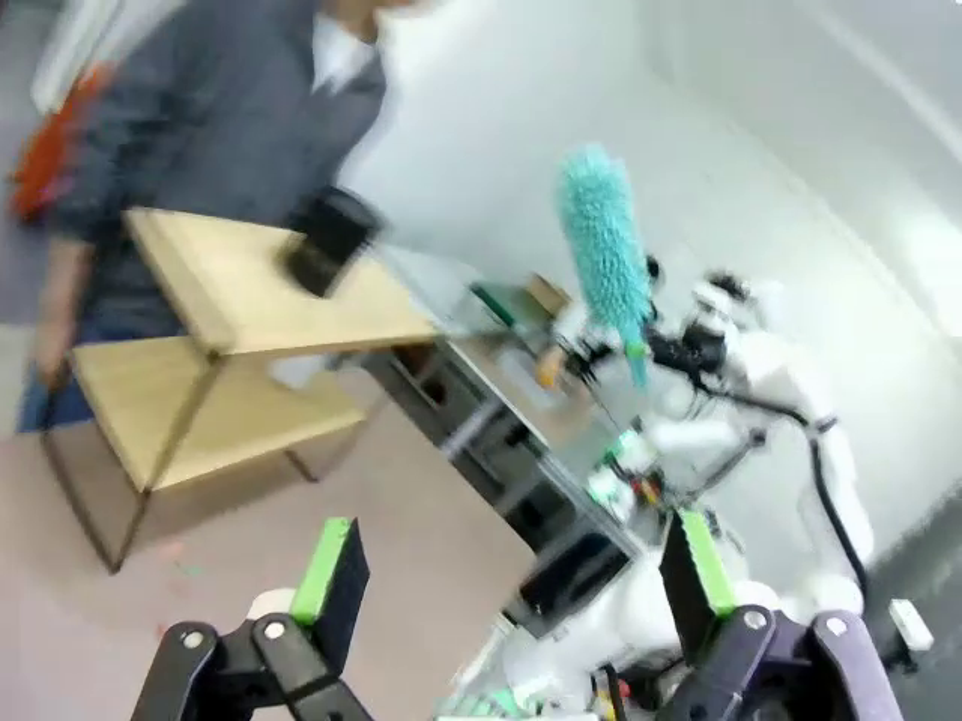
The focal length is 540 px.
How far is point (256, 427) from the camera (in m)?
0.64
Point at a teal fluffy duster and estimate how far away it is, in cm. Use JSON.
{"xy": [595, 209], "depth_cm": 70.1}
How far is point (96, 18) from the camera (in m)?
1.15
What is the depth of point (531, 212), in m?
4.11
